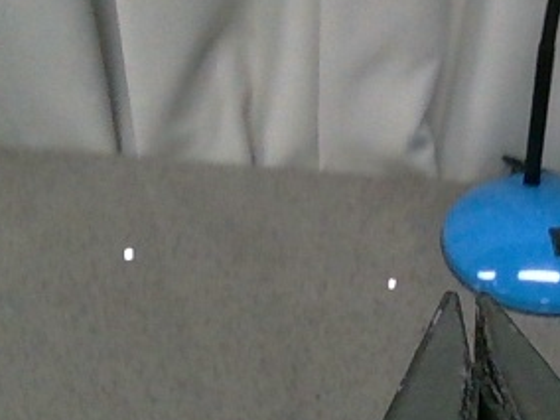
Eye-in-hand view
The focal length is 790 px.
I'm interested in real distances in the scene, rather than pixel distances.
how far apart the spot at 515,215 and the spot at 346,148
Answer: 155 mm
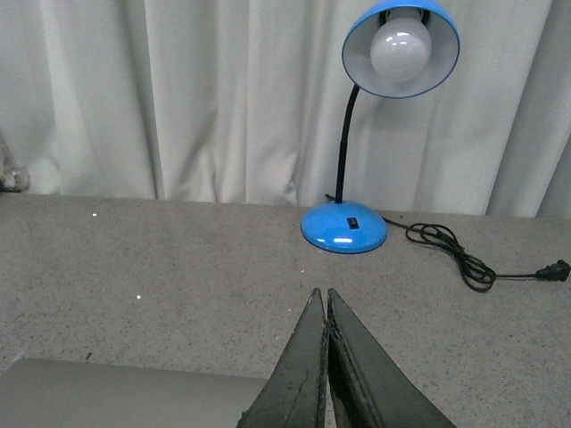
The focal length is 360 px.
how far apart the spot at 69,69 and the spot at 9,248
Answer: 299 mm
